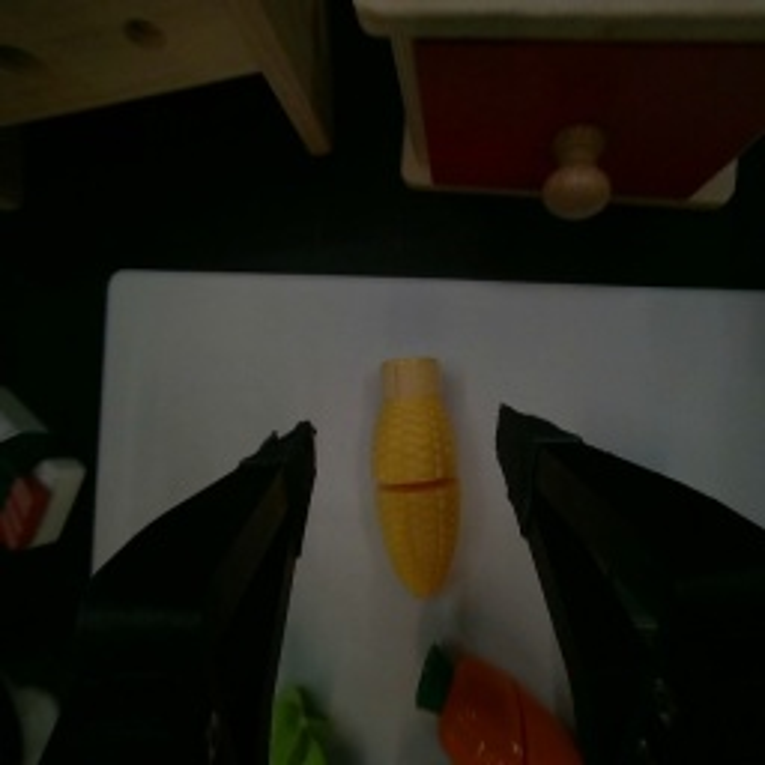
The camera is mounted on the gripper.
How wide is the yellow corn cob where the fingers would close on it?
0.034m
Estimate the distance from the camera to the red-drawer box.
0.170m
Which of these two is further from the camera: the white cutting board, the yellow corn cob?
The white cutting board
